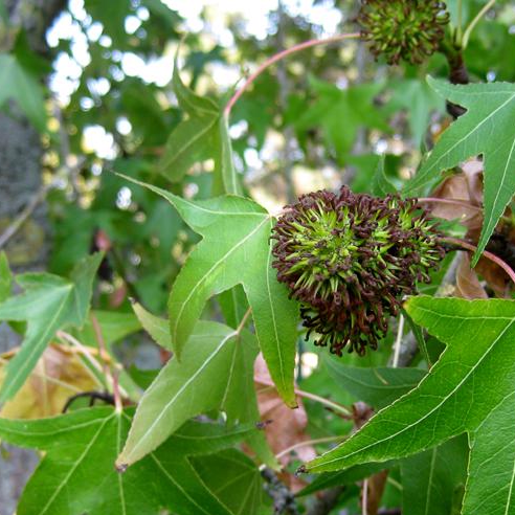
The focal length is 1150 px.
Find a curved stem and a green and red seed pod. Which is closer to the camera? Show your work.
Curved stem: at (278, 58), depth ≈ 31.8 cm
Green and red seed pod: at (354, 262), depth ≈ 23.5 cm
Depths: 23.5 < 31.8
Closer: green and red seed pod
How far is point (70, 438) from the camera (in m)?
0.279
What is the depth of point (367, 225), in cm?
23.9
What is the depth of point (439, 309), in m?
0.229
